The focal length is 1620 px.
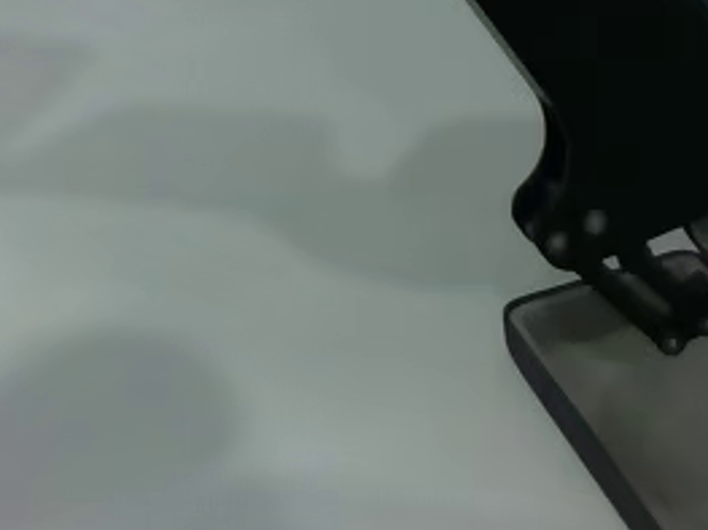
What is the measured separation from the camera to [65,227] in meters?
0.60

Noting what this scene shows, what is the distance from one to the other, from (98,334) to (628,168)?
21.5cm

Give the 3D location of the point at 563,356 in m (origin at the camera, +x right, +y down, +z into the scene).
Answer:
(0.065, 0.028, 0.502)

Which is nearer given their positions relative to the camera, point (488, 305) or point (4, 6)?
point (488, 305)

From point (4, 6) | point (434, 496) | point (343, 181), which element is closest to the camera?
point (434, 496)

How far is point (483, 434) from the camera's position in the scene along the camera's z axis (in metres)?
0.49

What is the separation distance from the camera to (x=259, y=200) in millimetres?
599

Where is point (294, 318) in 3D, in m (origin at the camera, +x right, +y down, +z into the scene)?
(-0.020, 0.018, 0.542)

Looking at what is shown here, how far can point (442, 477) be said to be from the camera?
474 mm

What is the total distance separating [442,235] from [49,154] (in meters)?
0.17

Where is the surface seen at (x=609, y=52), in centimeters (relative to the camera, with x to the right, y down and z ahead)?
(6.1, -5.1, 38.9)

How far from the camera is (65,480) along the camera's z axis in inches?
19.30

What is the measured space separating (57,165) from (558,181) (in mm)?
278

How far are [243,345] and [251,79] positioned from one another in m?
0.17

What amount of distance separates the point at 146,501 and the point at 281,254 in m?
0.12

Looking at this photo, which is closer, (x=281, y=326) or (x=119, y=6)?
(x=281, y=326)

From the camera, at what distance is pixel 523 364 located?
50.8 centimetres

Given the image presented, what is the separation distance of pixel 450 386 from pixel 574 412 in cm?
4.3

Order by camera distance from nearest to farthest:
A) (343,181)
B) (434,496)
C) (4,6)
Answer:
(434,496)
(343,181)
(4,6)

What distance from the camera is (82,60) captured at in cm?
69.9

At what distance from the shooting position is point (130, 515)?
1.557 feet

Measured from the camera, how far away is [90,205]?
0.61m

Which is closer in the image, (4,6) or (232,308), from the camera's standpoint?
(232,308)
